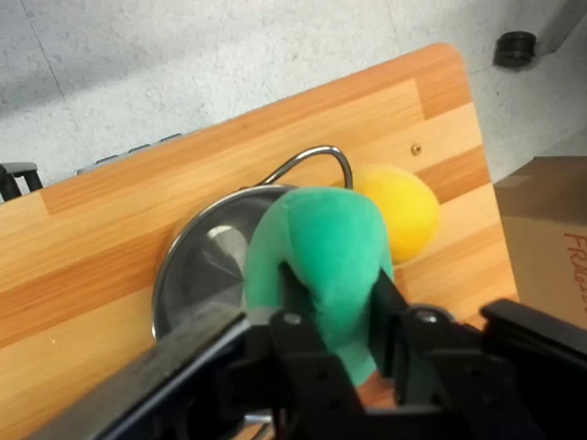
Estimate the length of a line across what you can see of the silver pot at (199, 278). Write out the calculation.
Actual span ≈ 14.1 cm
Edges: (153, 332), (323, 146)
Span in pixels = √((323 − 153)² + (332 − 146)²) = 252 px
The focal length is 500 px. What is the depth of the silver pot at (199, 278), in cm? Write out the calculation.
Distance = focal length × actual span / span in pixels = 500 × 14.1 / 252 = 28.0 cm
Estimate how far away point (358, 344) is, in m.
0.120
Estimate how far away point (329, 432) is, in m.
0.086
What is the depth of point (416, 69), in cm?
33.2
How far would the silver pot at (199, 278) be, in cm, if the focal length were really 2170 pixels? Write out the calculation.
Distance = focal length × actual span / span in pixels = 2170 × 14.1 / 252 = 121.4 cm
